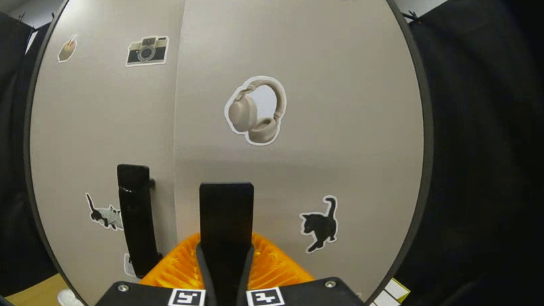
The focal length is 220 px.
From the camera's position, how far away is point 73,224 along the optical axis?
171 mm

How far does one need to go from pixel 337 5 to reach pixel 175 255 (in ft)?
1.025

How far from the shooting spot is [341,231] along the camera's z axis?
0.199 metres

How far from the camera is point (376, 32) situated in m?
0.199

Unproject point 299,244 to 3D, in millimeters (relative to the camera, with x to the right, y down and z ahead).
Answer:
(31, 100, 192)

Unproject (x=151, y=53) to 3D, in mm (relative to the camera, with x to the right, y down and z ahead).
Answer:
(-127, -124, 183)

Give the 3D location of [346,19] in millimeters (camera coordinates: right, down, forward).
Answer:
(98, -167, 194)

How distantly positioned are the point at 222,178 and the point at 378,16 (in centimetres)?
28.8

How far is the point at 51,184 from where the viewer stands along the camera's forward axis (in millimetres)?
161

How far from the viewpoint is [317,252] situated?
0.644 ft

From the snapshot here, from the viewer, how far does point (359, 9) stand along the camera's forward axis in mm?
196

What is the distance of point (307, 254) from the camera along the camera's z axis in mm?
194

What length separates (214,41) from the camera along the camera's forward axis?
0.176m

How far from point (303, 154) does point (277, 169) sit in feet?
0.088

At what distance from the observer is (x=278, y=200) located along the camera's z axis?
187 mm

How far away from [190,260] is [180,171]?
0.315 feet

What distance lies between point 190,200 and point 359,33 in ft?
0.877

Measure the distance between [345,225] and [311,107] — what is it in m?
0.135
